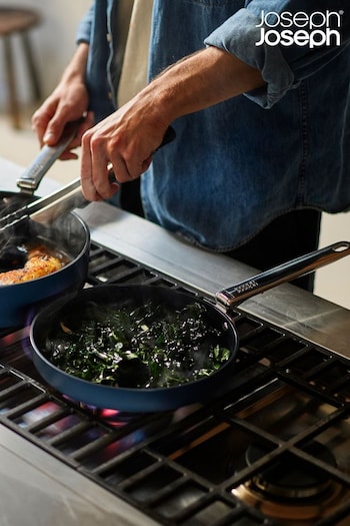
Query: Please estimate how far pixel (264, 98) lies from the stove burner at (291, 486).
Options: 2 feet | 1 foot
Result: 2 feet
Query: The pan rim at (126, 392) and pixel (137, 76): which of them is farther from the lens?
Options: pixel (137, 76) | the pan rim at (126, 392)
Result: pixel (137, 76)
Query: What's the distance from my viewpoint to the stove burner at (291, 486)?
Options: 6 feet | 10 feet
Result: 6 feet
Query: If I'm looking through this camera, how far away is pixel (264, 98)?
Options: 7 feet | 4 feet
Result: 7 feet
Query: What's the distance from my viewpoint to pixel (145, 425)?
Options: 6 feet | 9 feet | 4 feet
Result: 6 feet
